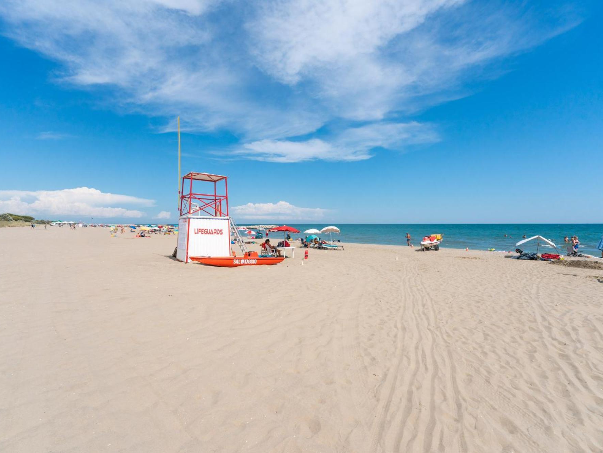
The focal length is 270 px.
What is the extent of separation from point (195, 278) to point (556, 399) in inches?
450

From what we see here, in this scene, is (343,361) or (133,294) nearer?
(343,361)

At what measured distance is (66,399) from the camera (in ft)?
12.5

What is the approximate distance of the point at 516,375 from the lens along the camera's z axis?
4916mm

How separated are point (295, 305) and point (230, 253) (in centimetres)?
1015

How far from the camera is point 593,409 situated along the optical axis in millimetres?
4028

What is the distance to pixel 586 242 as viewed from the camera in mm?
43460

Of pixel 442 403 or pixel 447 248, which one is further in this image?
pixel 447 248

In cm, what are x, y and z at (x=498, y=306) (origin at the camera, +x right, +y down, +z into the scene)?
(651, 264, 904)

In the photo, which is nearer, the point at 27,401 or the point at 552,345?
the point at 27,401

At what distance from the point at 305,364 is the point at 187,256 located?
12.6 metres

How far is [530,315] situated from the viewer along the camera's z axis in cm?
819

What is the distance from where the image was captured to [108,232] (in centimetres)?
6127

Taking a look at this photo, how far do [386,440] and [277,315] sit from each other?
4329 mm

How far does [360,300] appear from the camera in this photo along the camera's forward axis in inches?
362

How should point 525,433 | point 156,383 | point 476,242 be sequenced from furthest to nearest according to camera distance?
point 476,242
point 156,383
point 525,433

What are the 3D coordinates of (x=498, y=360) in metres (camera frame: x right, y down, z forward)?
(3.90, 2.66, 5.41)

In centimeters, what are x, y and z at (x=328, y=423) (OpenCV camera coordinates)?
(36, 260, 360)

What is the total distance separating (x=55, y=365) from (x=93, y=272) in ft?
29.3

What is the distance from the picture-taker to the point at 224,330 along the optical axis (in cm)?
624

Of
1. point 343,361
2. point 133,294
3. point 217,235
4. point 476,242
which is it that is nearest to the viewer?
point 343,361

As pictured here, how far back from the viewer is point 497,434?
3.53 meters

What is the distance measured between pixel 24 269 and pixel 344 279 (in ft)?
45.8
